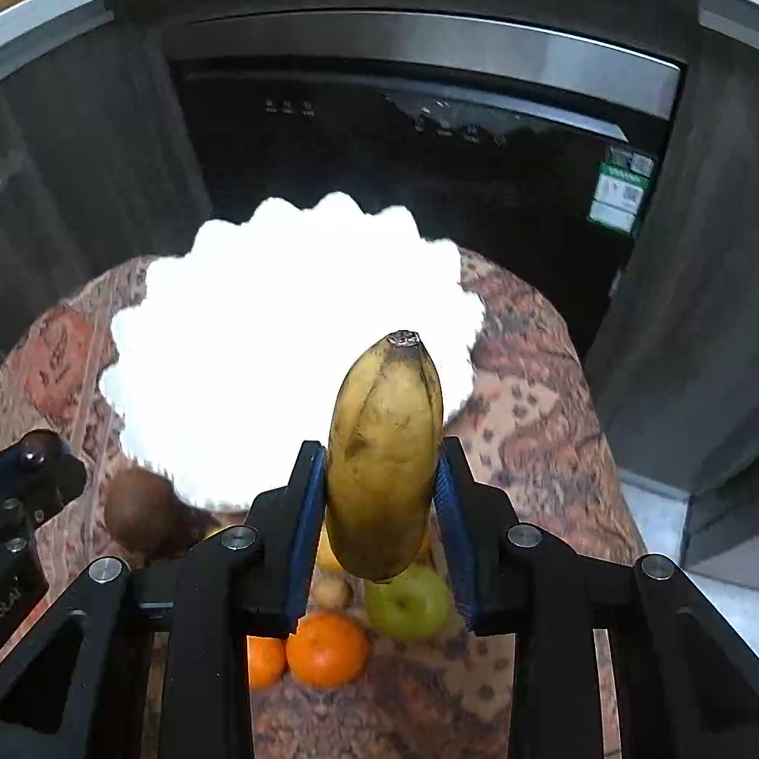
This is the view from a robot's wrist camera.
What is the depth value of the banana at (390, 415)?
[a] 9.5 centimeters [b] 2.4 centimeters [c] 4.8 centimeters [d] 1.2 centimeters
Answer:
a
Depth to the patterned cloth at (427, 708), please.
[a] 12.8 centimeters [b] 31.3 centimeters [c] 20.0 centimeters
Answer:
c
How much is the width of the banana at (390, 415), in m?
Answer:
0.025 meters.
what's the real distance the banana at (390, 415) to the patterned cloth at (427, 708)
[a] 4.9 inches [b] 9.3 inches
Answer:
b
